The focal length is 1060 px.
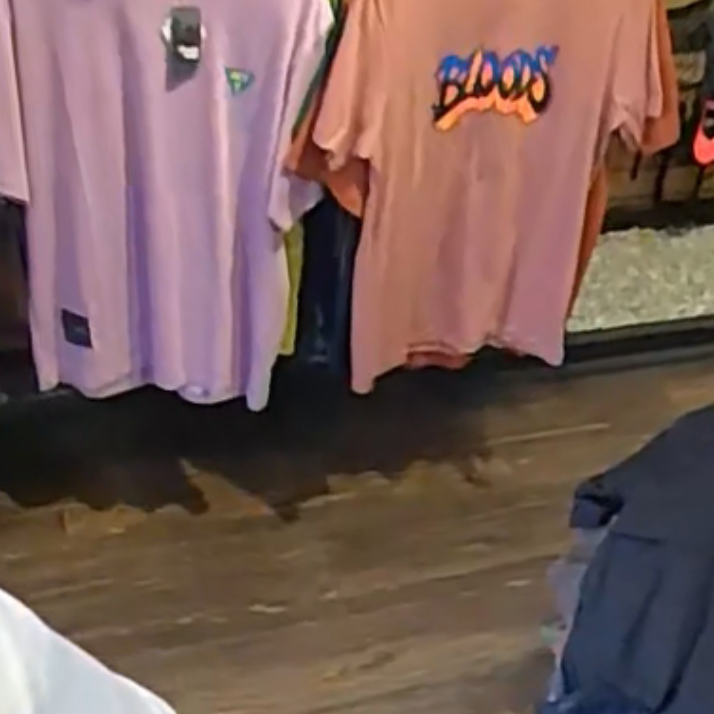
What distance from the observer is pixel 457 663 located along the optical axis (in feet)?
5.869

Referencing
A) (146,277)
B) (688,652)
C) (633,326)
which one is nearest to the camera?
(688,652)

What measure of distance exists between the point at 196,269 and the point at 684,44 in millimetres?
1239

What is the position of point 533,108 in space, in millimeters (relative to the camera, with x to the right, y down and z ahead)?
(248, -350, 1525)

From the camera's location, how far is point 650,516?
1.335 metres

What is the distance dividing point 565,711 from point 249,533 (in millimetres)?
900

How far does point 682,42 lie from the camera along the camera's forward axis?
224.8 centimetres

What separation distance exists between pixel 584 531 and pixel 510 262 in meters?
0.495

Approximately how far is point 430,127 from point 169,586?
934 millimetres

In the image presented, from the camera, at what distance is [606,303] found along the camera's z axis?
2.492 m

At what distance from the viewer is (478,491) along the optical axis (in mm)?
2068

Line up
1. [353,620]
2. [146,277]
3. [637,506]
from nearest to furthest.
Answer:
[637,506] < [146,277] < [353,620]

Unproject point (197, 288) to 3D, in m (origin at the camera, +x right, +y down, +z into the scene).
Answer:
(-0.249, -0.106, 1.655)

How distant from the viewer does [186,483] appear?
221.0cm

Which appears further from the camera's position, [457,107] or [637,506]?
[457,107]

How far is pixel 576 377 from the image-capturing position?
2344 millimetres

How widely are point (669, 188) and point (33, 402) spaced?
157.6cm

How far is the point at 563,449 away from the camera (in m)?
2.244

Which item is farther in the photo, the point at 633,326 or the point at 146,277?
the point at 633,326

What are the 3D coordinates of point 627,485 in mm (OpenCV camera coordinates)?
(348, 166, 1373)

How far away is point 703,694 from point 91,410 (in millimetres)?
1497

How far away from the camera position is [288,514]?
199.9cm

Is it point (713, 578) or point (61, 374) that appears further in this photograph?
point (61, 374)
